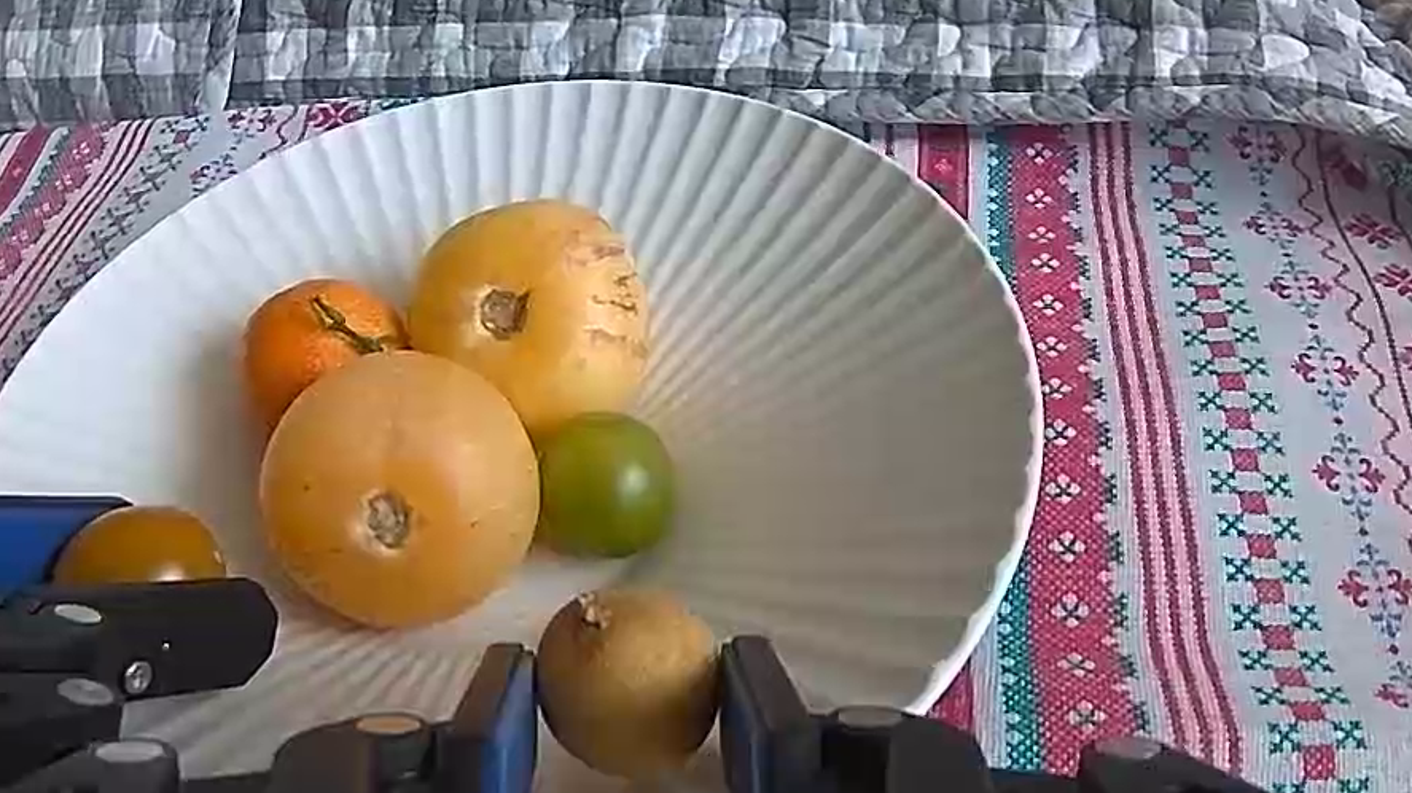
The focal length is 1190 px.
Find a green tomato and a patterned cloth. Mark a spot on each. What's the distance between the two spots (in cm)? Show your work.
Green tomato: pixel (602, 470), depth ≈ 22.0 cm
Patterned cloth: pixel (1328, 550), depth ≈ 21.2 cm
Gap across the image ≈ 15.0 cm
Depth gap = 22.0 − 21.2 = 0.8 cm
Distance = √(gap across the image² + depth gap²) = √(15.0² + 0.8²) = 15.0 cm
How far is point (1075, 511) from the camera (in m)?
0.228
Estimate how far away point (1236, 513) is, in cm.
22.1
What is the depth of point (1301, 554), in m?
0.212
